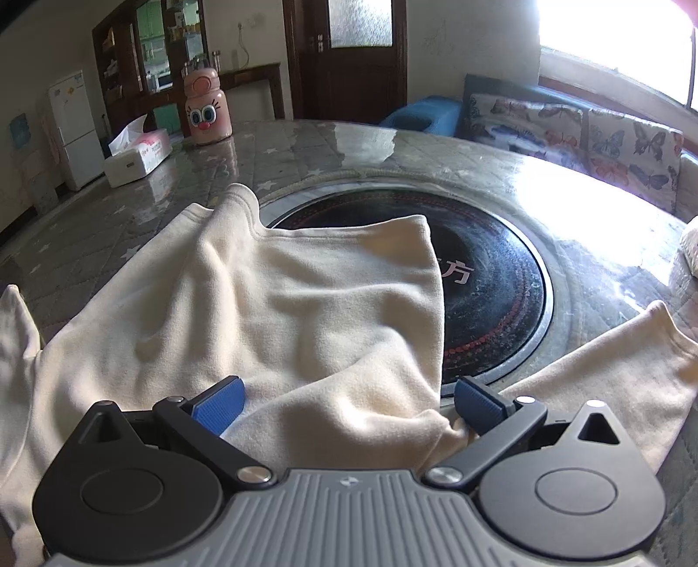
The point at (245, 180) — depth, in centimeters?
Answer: Approximately 35.9 cm.
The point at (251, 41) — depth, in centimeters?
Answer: Approximately 175.9 cm.
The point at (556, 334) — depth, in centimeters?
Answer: Approximately 17.5 cm.
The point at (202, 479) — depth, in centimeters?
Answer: Approximately 5.0 cm.
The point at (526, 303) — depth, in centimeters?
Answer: Approximately 19.8 cm.
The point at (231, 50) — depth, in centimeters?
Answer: Approximately 185.7 cm.
